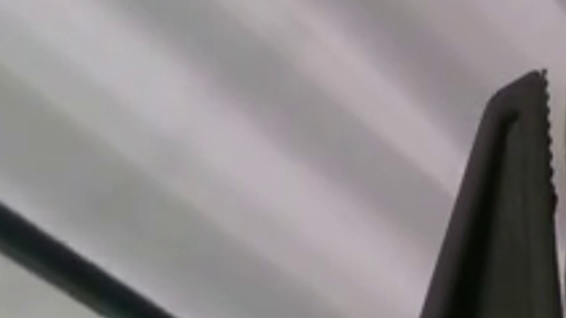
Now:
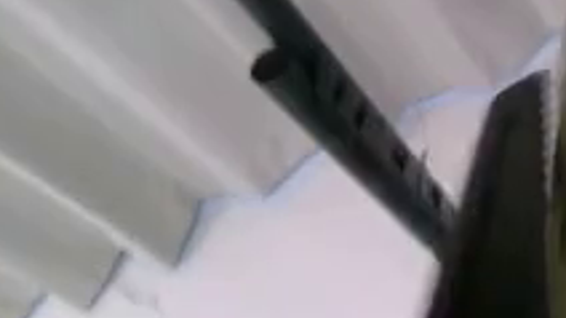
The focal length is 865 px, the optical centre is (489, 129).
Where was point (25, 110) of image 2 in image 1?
out of view
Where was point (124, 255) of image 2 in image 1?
out of view
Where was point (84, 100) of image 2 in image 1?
out of view
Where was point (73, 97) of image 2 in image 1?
out of view
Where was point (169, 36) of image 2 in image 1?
out of view
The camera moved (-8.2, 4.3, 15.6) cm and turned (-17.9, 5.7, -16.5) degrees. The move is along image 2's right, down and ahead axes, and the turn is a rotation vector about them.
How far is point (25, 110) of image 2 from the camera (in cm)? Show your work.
Match in image 1: out of view, so can't triangulate
Estimated depth: about 113.9 cm
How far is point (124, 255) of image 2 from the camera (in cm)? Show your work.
Match in image 1: out of view, so can't triangulate
Estimated depth: about 144.2 cm
